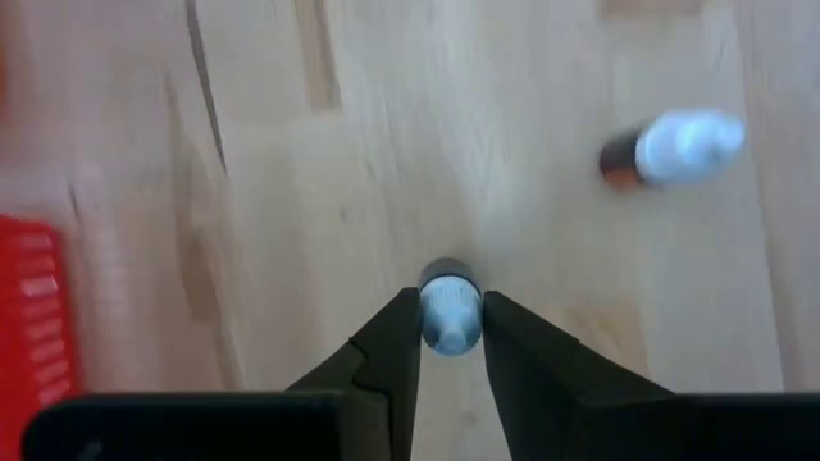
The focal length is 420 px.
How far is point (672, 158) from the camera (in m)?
0.10
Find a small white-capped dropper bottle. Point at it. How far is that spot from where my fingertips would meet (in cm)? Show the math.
Where the fingertips would meet: pixel (452, 307), depth: about 11.0 cm
Small white-capped dropper bottle: pixel (449, 305), depth: about 9.5 cm
Forward = object depth - fingertip depth = 9.5 - 11.0 = -1.5 cm
Right of the fingertips: about -0.2 cm
Down from the fingertips: about -0.3 cm
Total distance = sqrt(forward^2 + right^2 + down^2) = sqrt((-1.5)^2 + (-0.2)^2 + (-0.3)^2) = 1.5 cm
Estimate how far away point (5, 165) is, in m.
0.14
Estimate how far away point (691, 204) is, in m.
0.14
